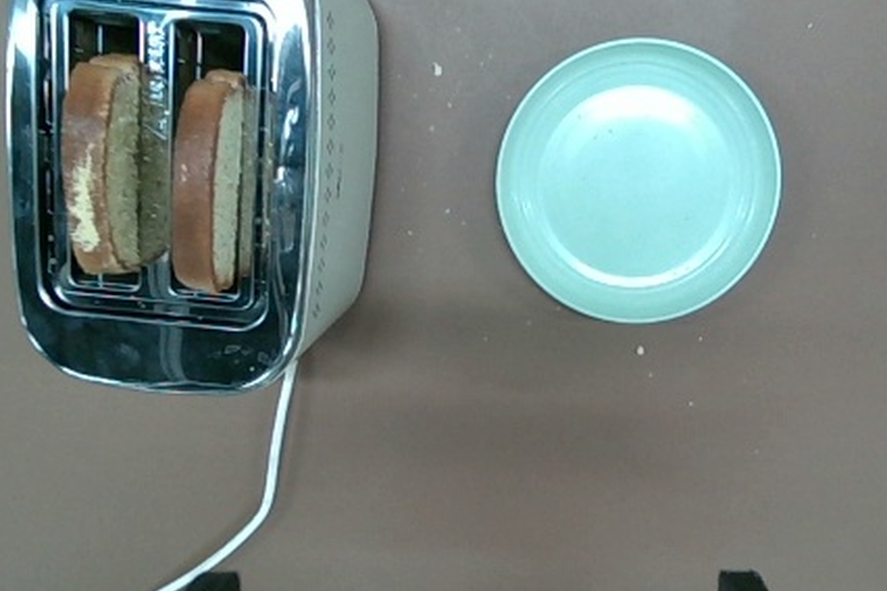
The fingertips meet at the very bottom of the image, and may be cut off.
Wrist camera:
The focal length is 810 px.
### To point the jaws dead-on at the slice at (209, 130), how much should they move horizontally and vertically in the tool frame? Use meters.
It's 0.137m to the left and 0.114m up.

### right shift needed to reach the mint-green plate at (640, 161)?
yes

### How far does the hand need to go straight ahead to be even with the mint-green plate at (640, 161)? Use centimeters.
Roughly 42.3cm.

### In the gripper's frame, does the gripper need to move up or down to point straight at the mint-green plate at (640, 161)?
Move up.

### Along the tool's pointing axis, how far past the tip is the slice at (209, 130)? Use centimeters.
Looks like 21.0cm.

